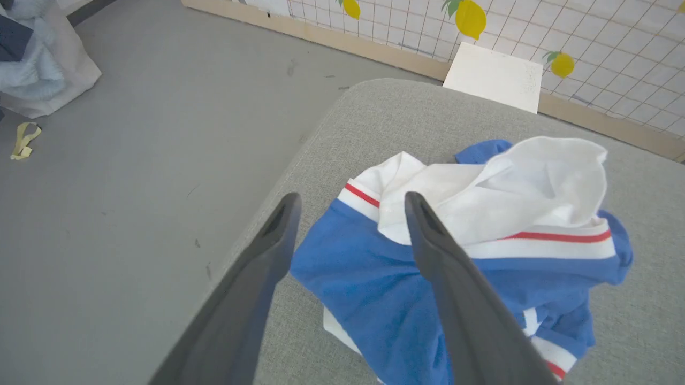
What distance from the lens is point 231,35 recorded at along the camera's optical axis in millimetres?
1026

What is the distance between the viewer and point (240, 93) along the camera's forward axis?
0.859m

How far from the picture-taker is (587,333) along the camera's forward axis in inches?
5.90

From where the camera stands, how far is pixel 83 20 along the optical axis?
114.5cm

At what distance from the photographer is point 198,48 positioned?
994 millimetres

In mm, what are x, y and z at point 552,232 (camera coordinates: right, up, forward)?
(111, -27, 135)

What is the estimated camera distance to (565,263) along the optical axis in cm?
13.6

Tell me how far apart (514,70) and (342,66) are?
1.691 feet

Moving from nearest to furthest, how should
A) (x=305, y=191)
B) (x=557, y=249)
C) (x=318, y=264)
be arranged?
(x=557, y=249), (x=318, y=264), (x=305, y=191)

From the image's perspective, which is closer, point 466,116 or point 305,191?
point 305,191

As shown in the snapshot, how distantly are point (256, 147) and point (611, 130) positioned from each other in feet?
3.310

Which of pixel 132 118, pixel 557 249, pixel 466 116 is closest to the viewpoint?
pixel 557 249

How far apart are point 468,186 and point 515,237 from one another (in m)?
0.038

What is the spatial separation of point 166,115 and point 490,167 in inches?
38.21

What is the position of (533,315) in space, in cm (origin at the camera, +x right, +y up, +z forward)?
(11.1, -7.7, 14.6)

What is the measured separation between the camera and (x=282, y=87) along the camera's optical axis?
2.827 feet

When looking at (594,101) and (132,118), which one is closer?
(594,101)

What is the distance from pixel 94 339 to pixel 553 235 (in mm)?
814

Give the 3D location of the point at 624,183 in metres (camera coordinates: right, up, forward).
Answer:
(0.275, -0.001, 0.242)

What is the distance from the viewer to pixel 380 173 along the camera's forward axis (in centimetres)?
19.7

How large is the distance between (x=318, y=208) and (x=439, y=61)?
74.1cm

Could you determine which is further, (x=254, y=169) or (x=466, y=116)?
(x=254, y=169)

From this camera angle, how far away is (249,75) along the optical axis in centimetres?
90.0
